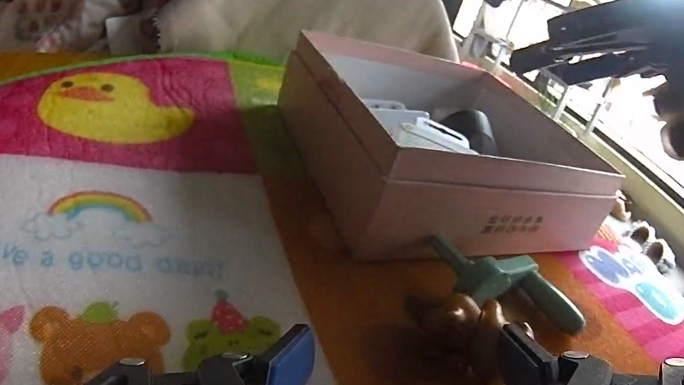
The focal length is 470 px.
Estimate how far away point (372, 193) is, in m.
0.226
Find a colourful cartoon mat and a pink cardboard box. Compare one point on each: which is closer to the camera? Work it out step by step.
Colourful cartoon mat: pixel (90, 214), depth ~ 19.0 cm
Pink cardboard box: pixel (465, 189), depth ~ 24.3 cm
Depths: 19.0 < 24.3
Closer to the camera: colourful cartoon mat
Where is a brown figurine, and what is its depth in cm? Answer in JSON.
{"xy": [459, 327], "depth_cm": 18.9}
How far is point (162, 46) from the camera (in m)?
0.383
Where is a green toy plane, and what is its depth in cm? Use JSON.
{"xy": [502, 283], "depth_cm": 23.5}
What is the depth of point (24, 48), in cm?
43.4
